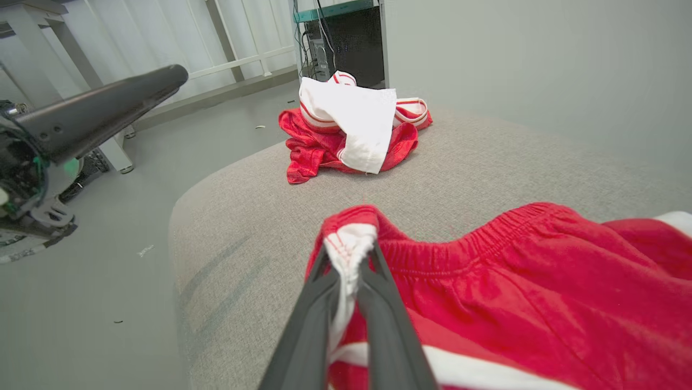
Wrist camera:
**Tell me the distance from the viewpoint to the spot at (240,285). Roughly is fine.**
It's 22 cm away.

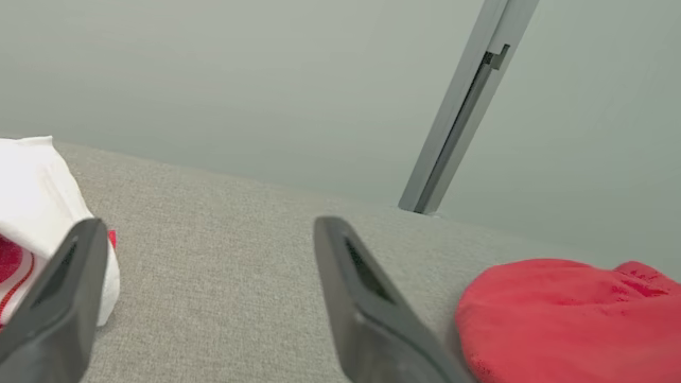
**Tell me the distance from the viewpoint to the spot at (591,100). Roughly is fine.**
It's 79 cm away.

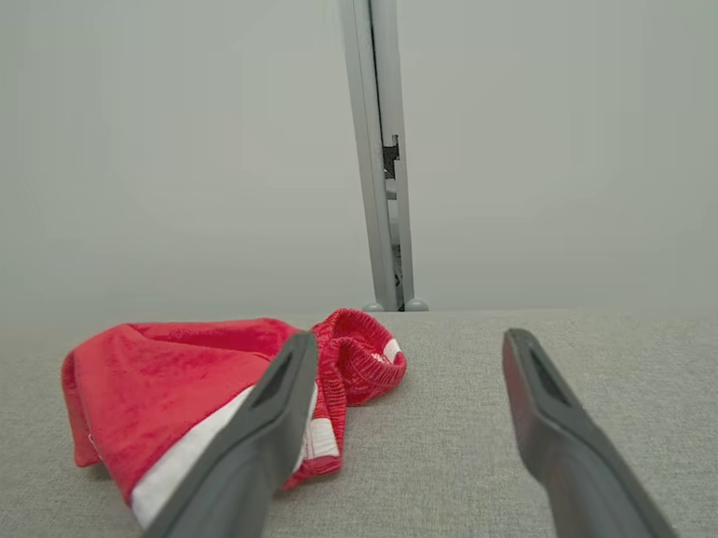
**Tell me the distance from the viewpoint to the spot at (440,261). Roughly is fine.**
It's 71 cm away.

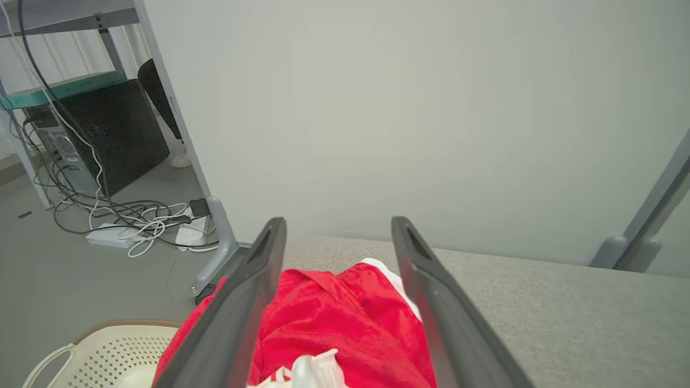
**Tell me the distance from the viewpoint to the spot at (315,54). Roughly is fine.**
It's 45 cm away.

